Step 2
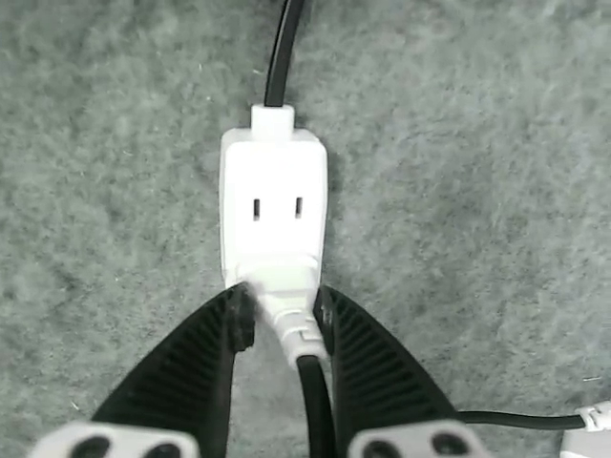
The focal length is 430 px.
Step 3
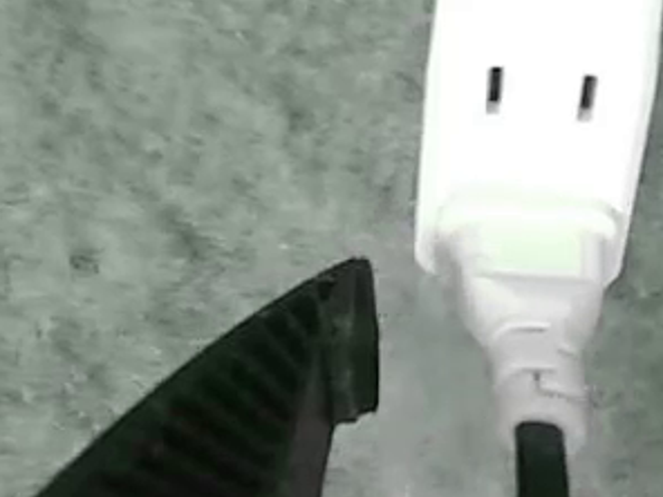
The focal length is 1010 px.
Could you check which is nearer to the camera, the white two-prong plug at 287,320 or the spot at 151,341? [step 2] The white two-prong plug at 287,320
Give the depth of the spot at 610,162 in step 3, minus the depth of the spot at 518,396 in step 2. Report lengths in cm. -4.7 cm
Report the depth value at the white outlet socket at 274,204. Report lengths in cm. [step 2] 13.4 cm
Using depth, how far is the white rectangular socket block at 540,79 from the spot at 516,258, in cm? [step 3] 2.5 cm
